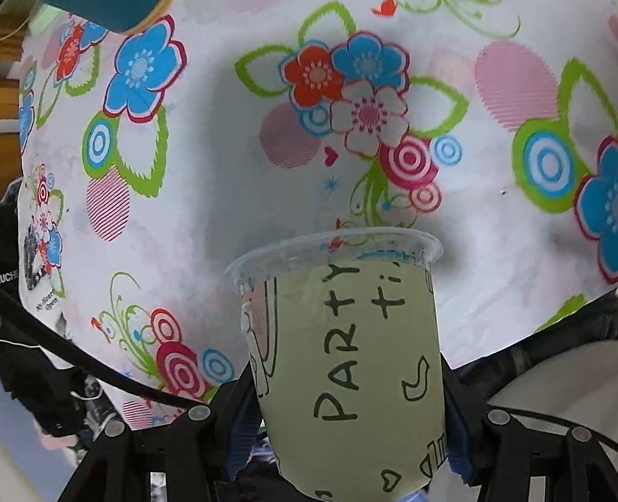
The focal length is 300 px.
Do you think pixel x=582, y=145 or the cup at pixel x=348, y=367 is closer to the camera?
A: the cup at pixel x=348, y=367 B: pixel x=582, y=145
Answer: A
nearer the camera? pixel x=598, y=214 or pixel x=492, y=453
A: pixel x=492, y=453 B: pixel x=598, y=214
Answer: A
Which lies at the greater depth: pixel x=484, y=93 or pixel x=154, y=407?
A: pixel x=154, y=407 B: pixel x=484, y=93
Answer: A
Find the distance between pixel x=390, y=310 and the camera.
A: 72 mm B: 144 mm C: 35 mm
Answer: A
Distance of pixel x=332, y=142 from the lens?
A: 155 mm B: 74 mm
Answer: A
